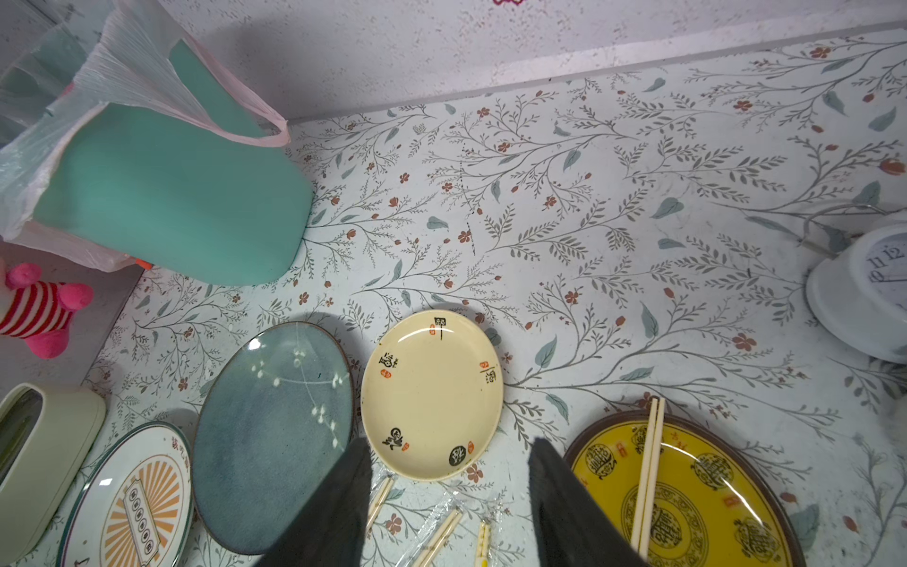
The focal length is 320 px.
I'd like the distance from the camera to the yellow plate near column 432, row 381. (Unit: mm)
335 mm
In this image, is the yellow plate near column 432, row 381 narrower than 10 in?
yes
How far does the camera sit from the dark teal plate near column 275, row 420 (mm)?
369 mm
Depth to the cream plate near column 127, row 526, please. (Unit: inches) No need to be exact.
15 in
